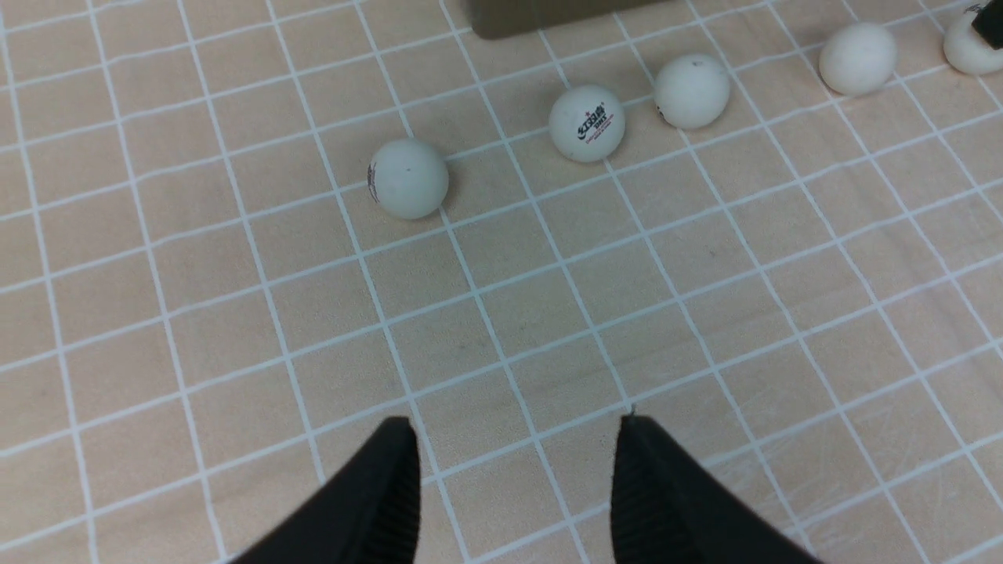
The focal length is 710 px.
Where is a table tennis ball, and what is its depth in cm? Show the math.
Pixel: (409, 175)
Opposite edges: (379, 149), (437, 207)
Span in pixels = √((437 - 379)² + (207 - 149)²) = 82 px
Real span ≈ 3.9 cm
Depth = focal length × real span / span in pixels = 710 × 3.9 / 82 = 33.8 cm
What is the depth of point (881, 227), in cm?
38.5
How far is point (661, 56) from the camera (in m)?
0.42
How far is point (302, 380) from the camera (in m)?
0.33
